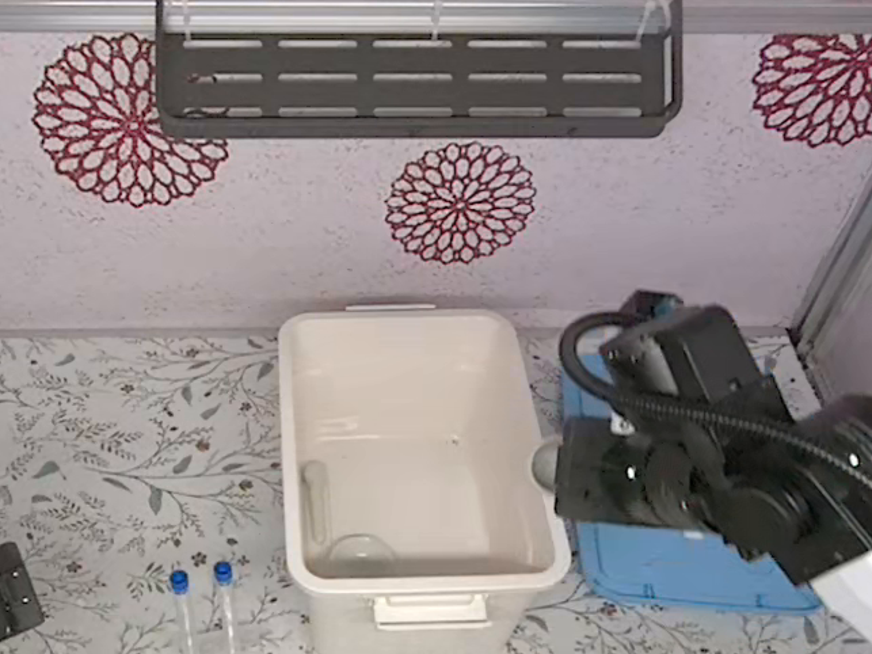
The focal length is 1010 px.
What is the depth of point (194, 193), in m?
1.14
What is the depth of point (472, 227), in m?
1.18
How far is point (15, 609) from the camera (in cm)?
75.2
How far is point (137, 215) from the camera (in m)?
1.15
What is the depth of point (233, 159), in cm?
110.2
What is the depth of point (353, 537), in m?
1.05
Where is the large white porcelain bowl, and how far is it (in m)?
(360, 552), 1.021 m
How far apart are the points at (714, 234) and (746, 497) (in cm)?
81.5
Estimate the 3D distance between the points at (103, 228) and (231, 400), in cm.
24.6
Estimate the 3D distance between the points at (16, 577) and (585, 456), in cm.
41.9
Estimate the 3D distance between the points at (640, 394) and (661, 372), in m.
0.02
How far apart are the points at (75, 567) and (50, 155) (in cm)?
44.1
